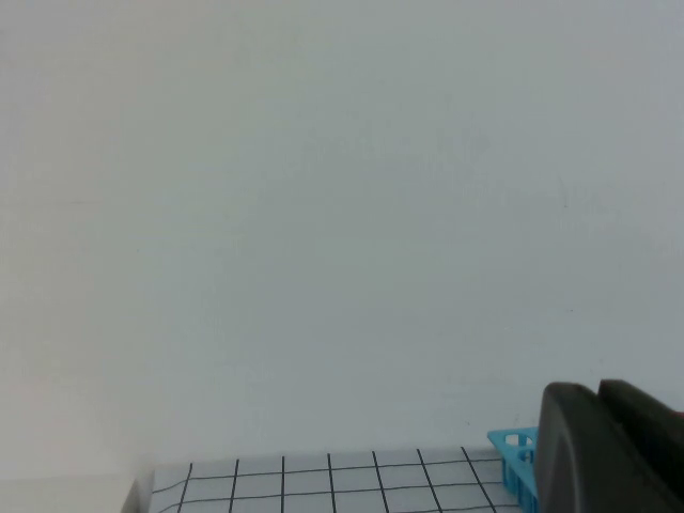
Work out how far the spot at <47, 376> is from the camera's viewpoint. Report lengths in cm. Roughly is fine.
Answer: approx. 63 cm
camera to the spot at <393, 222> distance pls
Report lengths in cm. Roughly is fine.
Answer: approx. 63 cm
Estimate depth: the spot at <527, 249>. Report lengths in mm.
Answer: approx. 647 mm
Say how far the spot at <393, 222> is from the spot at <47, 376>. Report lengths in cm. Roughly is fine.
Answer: approx. 36 cm
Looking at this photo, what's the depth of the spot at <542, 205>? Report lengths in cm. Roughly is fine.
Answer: approx. 64 cm
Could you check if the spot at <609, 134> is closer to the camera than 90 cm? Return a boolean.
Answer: true
